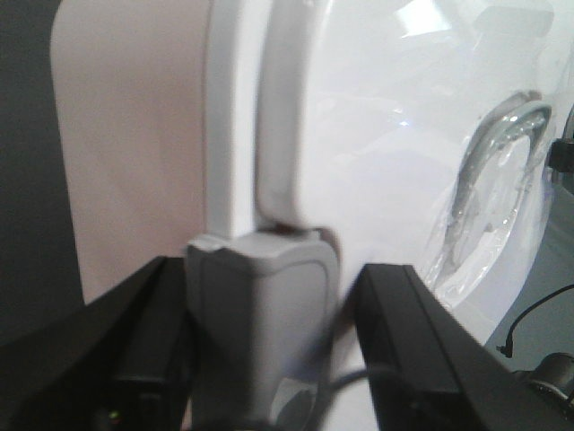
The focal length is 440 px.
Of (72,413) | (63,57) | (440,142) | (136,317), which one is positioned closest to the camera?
(72,413)

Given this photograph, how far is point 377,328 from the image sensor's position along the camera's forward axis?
0.306ft

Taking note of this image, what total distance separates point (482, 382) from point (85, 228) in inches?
4.44

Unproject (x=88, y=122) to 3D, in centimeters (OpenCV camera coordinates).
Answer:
(-4.7, -1.8, 10.9)

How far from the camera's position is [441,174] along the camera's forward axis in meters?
0.146

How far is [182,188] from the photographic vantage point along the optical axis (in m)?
0.094

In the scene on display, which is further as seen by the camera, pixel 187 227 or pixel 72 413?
pixel 187 227

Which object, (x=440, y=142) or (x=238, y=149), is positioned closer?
(x=238, y=149)

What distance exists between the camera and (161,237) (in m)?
0.108

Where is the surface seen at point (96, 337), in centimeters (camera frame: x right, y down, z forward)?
(-3.1, 2.4, 7.5)

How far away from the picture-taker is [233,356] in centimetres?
9.2

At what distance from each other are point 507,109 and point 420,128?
0.073 metres

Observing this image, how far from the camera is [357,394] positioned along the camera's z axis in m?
0.158

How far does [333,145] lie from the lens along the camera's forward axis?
9.2 centimetres

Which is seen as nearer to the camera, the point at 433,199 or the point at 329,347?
the point at 329,347

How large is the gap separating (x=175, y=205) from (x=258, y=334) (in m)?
0.034

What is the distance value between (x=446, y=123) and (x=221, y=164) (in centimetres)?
8.0

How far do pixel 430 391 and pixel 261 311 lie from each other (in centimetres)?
3.2

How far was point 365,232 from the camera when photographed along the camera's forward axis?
0.113 metres

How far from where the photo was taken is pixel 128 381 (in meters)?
0.075

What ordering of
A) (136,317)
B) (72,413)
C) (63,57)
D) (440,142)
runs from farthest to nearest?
(440,142)
(63,57)
(136,317)
(72,413)

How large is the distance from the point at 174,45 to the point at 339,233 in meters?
0.054

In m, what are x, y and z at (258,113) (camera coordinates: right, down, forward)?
(-0.004, -0.016, 0.084)
